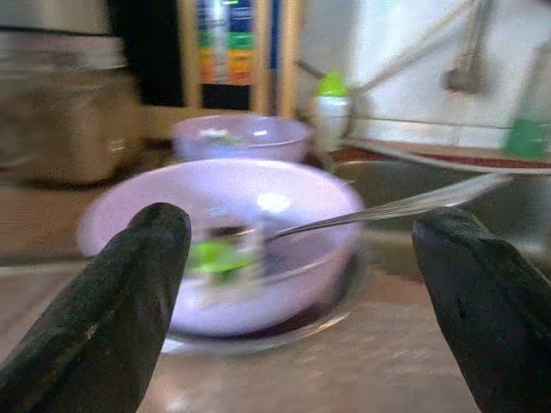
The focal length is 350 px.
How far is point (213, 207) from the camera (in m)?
0.262
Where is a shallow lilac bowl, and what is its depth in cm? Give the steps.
Position in the image: (192, 146)
Edge pixels: (174, 136), (309, 138)
Size in the image = sqrt((309 - 174)**2 + (138 - 136)**2) = 135 px
Real size ~ 13.3 cm
Depth = focal length * real size / size in the image = 350 * 13.3 / 135 = 34.5 cm
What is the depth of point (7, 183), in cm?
36.6
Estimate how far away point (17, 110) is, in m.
0.323
